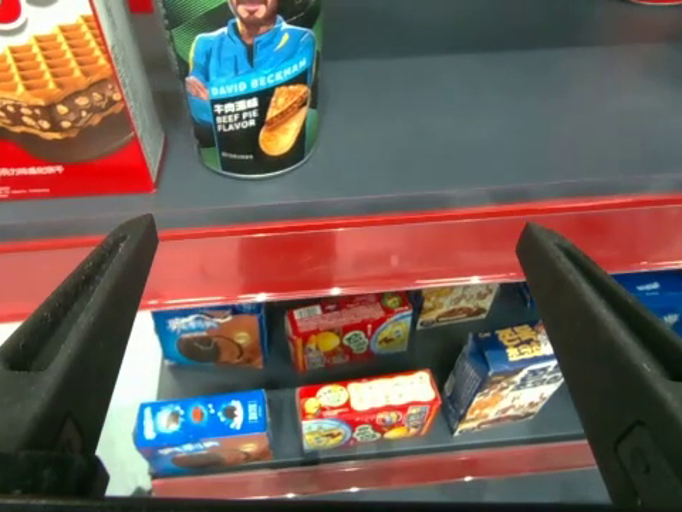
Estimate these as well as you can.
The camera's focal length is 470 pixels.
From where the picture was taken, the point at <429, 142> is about 25.8 centimeters away.
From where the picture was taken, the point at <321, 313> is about 54.5 centimeters away.
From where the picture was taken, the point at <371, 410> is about 47.9 centimeters away.
